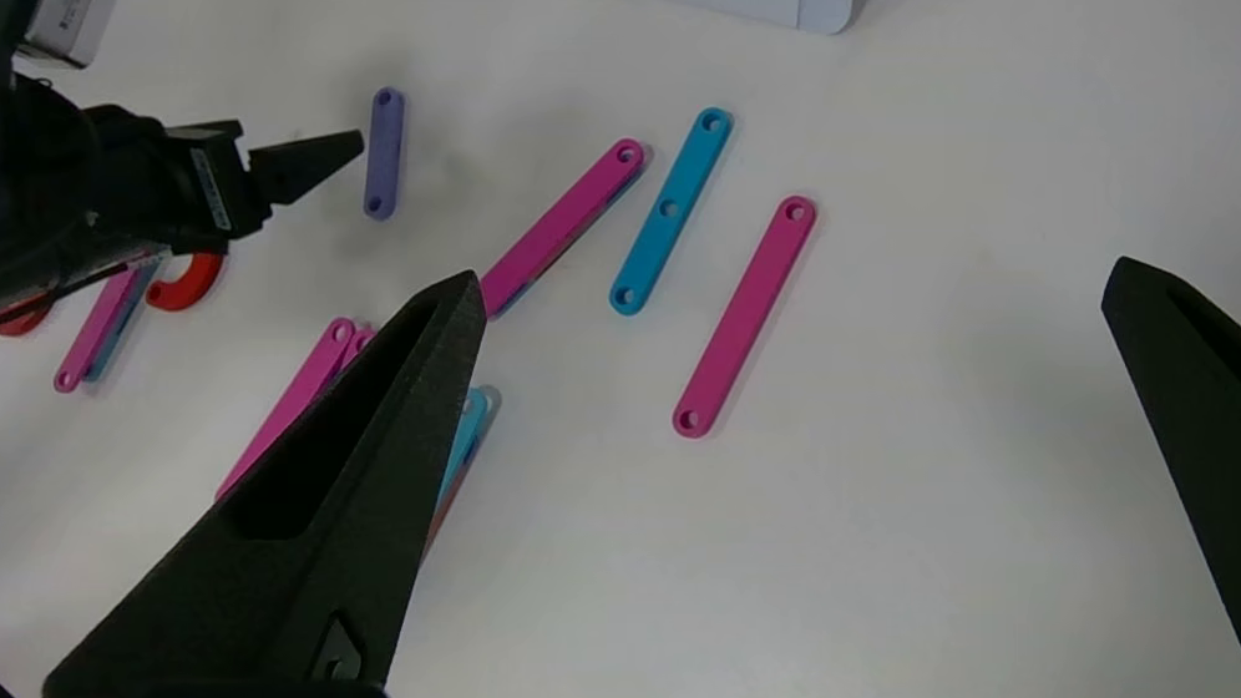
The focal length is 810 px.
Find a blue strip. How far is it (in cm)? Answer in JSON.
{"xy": [712, 129], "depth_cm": 43.3}
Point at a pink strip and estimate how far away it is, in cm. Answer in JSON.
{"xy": [790, 228], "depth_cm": 39.7}
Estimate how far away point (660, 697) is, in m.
0.36
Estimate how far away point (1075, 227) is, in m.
0.36
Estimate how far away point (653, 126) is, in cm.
44.7
